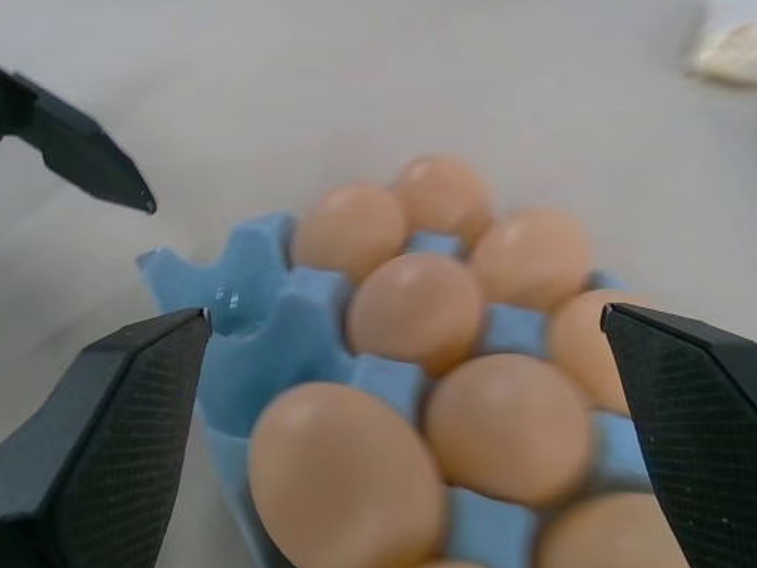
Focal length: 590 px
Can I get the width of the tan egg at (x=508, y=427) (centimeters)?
4.2 cm
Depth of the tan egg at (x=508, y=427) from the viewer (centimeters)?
14.4 cm
